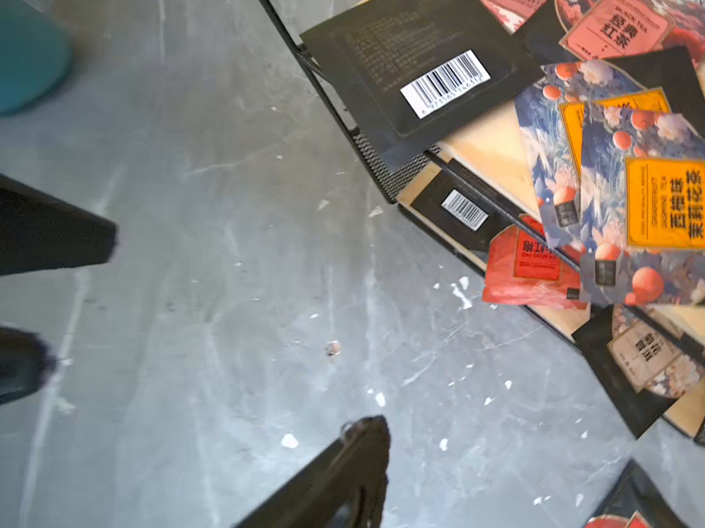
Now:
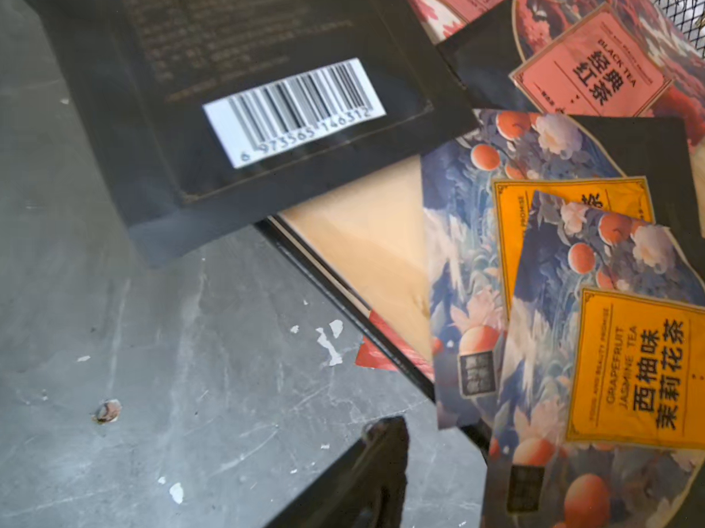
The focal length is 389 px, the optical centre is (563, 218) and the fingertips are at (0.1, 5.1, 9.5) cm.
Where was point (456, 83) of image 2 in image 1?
[527, 54]
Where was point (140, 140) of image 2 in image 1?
[375, 112]
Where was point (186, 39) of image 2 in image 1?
[385, 59]
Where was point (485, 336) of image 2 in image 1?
[567, 192]
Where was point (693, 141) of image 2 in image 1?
[697, 59]
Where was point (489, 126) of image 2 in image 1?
[551, 74]
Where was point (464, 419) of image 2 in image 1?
[562, 240]
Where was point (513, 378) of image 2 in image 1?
[588, 210]
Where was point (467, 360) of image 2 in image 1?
[559, 207]
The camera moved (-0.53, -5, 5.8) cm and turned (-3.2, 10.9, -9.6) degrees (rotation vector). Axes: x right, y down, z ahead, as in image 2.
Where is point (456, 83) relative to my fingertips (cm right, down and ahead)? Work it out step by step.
Same point in image 1: (527, 54)
Lens distortion: small, but non-square pixels can throw off triangulation
Estimated depth ≈ 11.9 cm
Right of the camera ≈ -3.3 cm
Down from the camera ≈ -3.9 cm
Offset = (right, down, depth) − fingertips = (-3.3, -3.9, 11.9) − (0.1, 5.1, 9.5) = (-3.4, -9.0, 2.4) cm
Is that point where the fingertips would close? no
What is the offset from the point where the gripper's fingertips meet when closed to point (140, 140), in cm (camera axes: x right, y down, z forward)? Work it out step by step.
Same point in image 1: (375, 112)
Lens distortion: small
With the camera's turn undone = (375, 112) rotated by (3.2, -10.9, 9.6) degrees = (295, 33)
Shift in x = 295 − 140 = 155 px
Pixels from centre = 295 − 563 = -268 px
Depth = (focal length × move right − pixels from centre × move ahead) ÷ shift = (389 × (-0.53) − (-268) × 5.8) ÷ 155 = (-206.17 − (-1554.4)) ÷ 155 = 1348.23 ÷ 155 = 8.7 cm
Right of the camera ≈ -9.6 cm
Down from the camera ≈ -1.6 cm
Offset = (right, down, depth) − fingertips = (-9.6, -1.6, 8.7) − (0.1, 5.1, 9.5) = (-9.7, -6.7, -0.8) cm
Is that point where the fingertips would close? no
